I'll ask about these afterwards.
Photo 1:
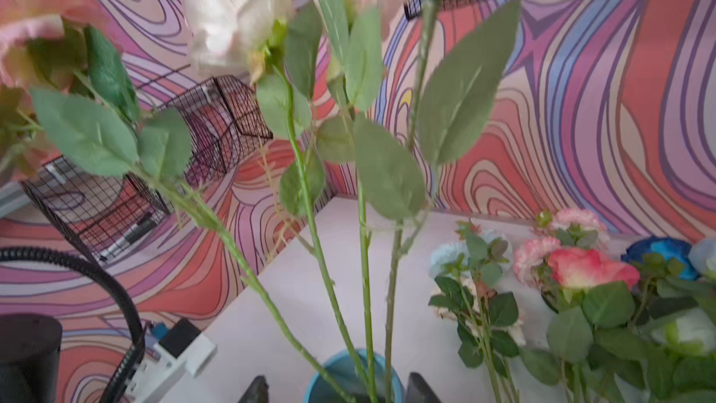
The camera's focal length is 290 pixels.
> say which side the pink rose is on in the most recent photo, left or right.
Right.
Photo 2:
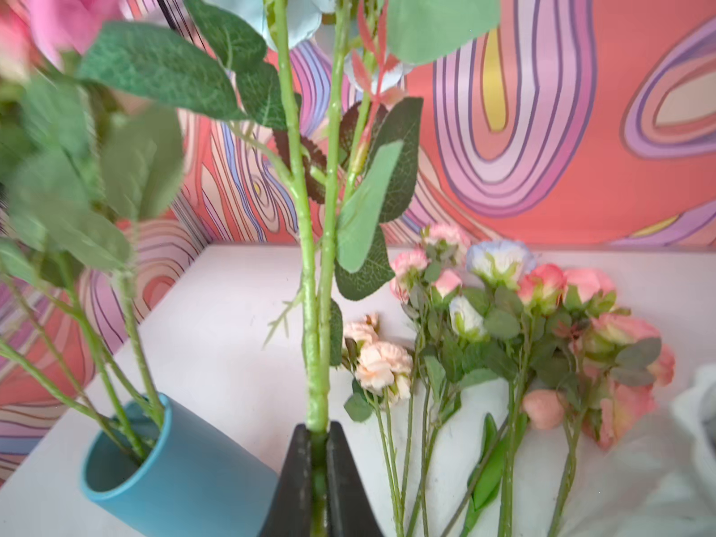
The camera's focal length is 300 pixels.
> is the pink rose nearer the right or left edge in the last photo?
Right.
